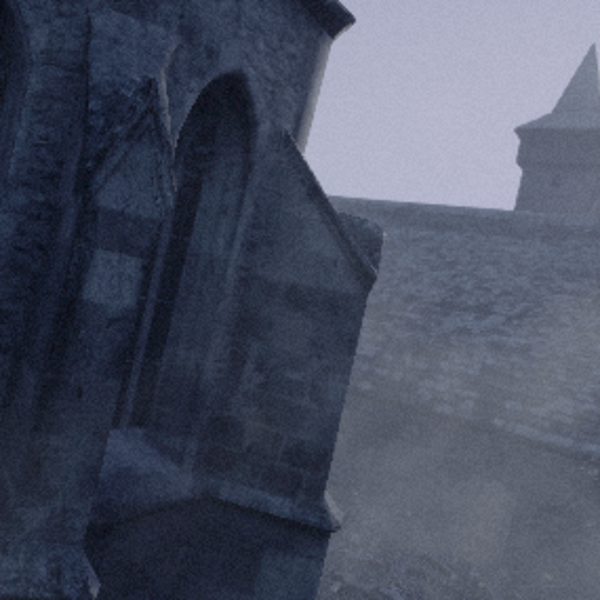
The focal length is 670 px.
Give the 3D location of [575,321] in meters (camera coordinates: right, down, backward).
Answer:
(6.63, 0.48, -17.89)

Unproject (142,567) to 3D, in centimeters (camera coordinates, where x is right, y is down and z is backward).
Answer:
(-150, 249, -623)

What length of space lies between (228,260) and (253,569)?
316cm

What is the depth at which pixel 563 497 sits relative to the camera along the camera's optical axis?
1486cm

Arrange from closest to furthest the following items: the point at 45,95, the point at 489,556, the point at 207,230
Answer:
the point at 45,95 → the point at 207,230 → the point at 489,556

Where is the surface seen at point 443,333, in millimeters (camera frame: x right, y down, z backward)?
(3578, 845, -18356)

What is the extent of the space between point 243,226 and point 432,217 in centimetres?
1764

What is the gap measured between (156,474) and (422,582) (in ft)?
23.1

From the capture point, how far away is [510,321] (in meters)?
18.3

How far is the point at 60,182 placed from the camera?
4.86 metres

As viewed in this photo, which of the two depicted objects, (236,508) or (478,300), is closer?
(236,508)

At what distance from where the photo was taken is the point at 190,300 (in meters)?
6.72

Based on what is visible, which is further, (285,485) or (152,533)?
(285,485)

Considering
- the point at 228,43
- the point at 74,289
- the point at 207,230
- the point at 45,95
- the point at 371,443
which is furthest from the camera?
the point at 371,443

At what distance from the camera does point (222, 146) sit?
6.74 meters

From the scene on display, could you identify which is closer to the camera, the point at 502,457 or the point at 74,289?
the point at 74,289

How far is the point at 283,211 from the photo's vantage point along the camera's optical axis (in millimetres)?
7211

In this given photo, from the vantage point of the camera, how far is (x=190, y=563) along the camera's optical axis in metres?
7.01

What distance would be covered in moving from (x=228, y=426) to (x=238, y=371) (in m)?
0.59

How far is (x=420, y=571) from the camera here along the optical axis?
1256cm

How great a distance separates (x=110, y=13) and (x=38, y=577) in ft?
13.2

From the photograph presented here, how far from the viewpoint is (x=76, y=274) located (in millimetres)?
4075

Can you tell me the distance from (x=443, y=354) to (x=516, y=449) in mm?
3101
